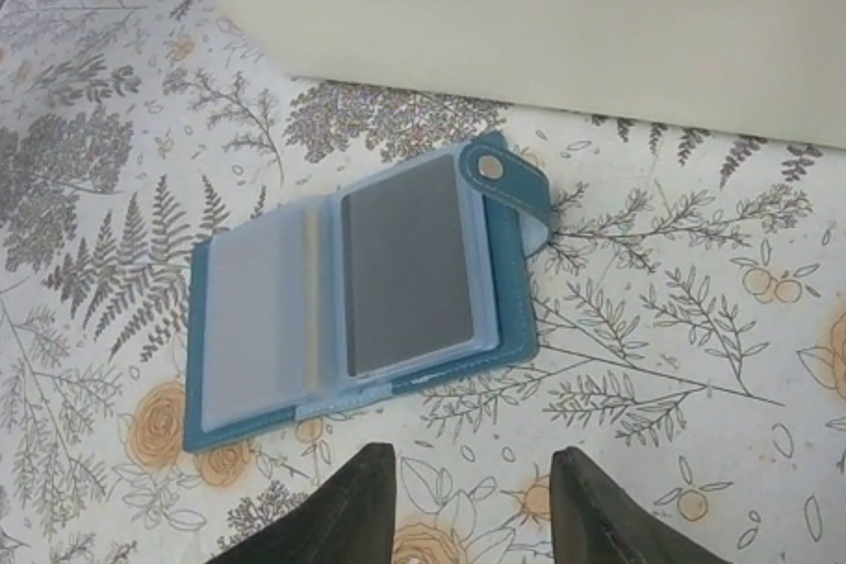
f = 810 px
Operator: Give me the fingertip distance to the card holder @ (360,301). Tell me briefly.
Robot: 17.9 centimeters from the fingertips.
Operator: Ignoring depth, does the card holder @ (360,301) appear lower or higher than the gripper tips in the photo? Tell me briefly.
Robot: The card holder @ (360,301) is higher in the photo.
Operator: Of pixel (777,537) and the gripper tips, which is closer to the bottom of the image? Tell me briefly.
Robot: Pixel (777,537) is nearer the bottom of the image than the gripper tips.
